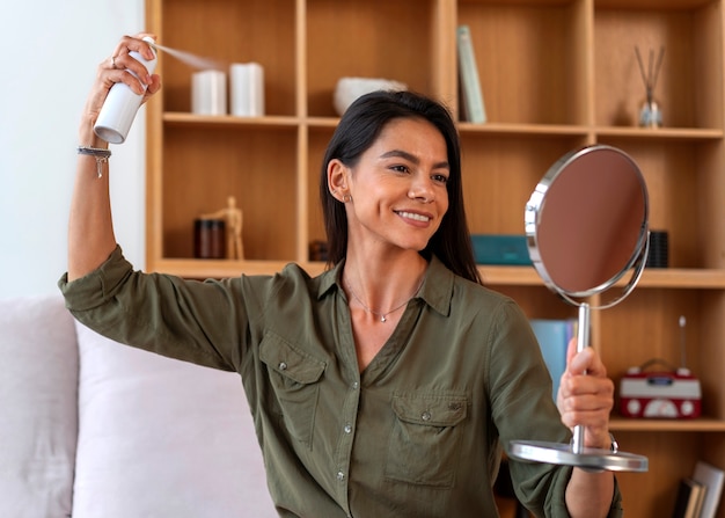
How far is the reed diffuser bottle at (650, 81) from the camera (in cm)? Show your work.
Edges: (650, 49), (647, 127)
Actual size ≈ 27.3 cm
Size in pixels = √((650 - 647)² + (127 - 49)²) = 78 px
Focal length ≈ 1000 px
Depth = focal length · actual size / size in pixels = 1000 · 27.3 / 78 = 350.0 cm
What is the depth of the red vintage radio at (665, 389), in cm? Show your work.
Edges: (619, 389), (701, 389)
Actual size ≈ 28.0 cm
Size in pixels = 701 - 619 = 82 px
Depth = focal length · actual size / size in pixels = 1000 · 28.0 / 82 = 341.5 cm
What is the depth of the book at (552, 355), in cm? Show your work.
Edges: (556, 320), (556, 401)
Actual size ≈ 27.2 cm
Size in pixels = 401 - 320 = 81 px
Depth = focal length · actual size / size in pixels = 1000 · 27.2 / 81 = 335.8 cm
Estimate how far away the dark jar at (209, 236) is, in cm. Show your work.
Edges: (209, 219), (209, 259)
Actual size ≈ 13.0 cm
Size in pixels = 259 - 219 = 40 px
Depth = focal length · actual size / size in pixels = 1000 · 13.0 / 40 = 325.0 cm
